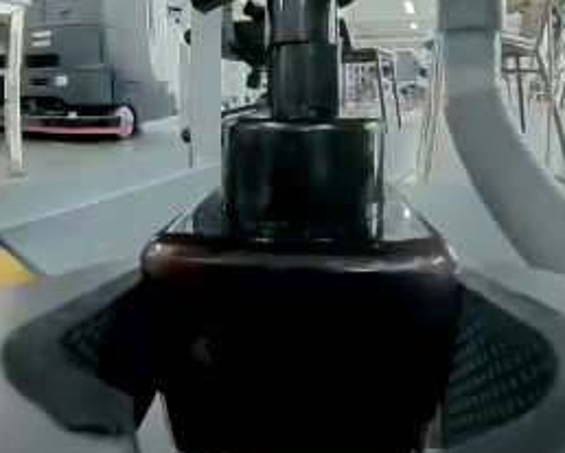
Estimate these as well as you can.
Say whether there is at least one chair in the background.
Yes, there are chairs in the background.
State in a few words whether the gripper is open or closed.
Closed around an object
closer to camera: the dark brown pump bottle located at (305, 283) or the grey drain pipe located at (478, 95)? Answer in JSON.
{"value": "dark brown pump bottle"}
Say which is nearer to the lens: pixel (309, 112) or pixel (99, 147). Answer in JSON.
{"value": "pixel (309, 112)"}
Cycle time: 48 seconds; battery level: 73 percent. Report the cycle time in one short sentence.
The cycle time is 48 seconds.
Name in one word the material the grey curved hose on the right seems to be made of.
Plastic
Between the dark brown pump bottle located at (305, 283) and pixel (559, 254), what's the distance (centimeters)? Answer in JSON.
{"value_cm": 11.6}
